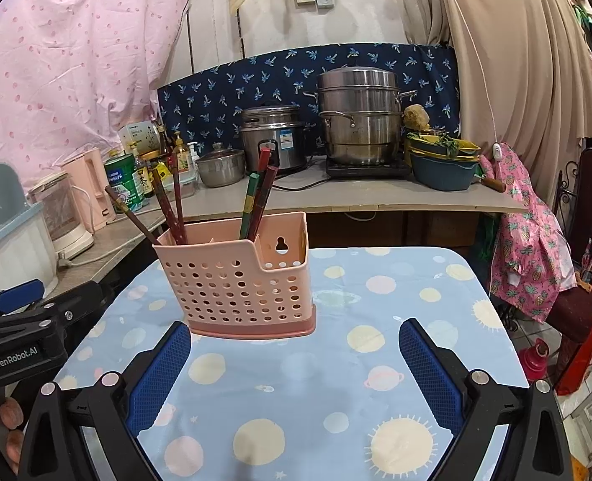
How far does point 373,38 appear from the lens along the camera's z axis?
3.054 ft

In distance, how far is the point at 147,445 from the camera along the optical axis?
0.18 meters

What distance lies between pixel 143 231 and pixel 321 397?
0.28m

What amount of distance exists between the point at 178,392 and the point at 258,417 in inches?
4.23

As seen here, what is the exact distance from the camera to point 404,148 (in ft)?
2.66

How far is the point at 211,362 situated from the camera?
0.960 feet

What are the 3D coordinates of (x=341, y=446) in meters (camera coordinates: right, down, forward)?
(0.043, 0.192, 0.184)

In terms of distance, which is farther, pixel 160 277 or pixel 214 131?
pixel 214 131

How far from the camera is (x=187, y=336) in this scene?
0.345 feet

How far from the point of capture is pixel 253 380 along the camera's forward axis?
0.873 feet

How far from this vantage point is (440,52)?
0.80 meters

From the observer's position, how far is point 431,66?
0.82m

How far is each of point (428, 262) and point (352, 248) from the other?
5.94 inches

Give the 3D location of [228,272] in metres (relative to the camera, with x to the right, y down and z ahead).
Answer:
(-0.075, 0.036, 0.282)

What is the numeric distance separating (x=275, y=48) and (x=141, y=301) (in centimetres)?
121.9

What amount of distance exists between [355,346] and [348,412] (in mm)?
91

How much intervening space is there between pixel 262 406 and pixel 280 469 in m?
0.08

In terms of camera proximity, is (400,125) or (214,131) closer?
(400,125)

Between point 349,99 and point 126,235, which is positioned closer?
point 126,235

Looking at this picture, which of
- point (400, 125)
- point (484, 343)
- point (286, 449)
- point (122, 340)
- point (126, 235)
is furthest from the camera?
point (400, 125)

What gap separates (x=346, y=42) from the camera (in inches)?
37.81

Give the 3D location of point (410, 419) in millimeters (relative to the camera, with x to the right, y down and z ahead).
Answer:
(115, 176, 194)

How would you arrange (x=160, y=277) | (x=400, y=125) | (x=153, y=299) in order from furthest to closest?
(x=400, y=125)
(x=160, y=277)
(x=153, y=299)
